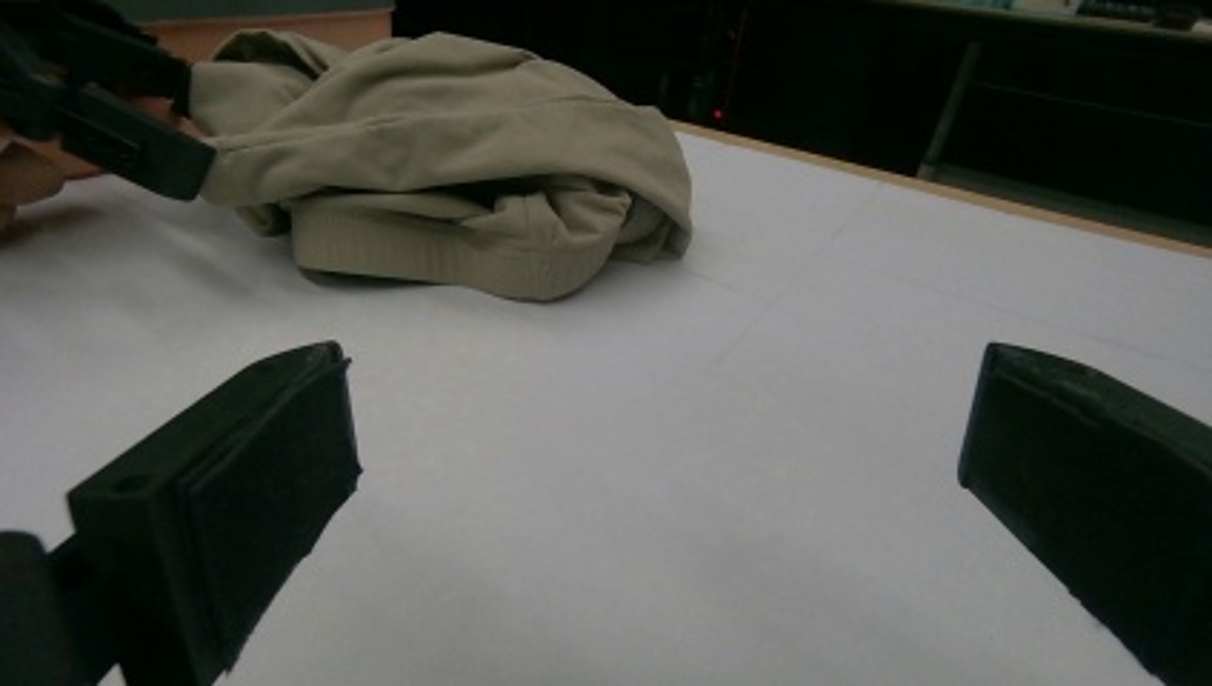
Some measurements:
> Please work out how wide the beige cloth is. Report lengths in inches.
4.3 in.
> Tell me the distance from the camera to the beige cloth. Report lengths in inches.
9.5 in.
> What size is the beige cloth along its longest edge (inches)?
8.8 in.
